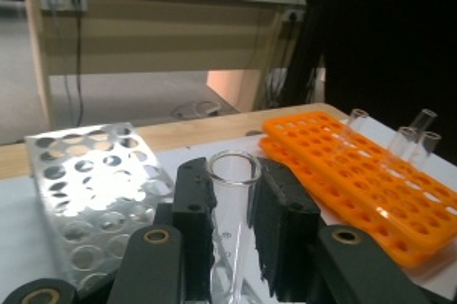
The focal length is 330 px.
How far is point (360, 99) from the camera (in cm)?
133.5
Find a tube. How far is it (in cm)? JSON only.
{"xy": [233, 167], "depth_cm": 11.5}
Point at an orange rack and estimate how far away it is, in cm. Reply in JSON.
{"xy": [389, 200], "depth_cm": 33.9}
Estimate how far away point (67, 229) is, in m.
0.220
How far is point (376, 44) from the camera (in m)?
1.213
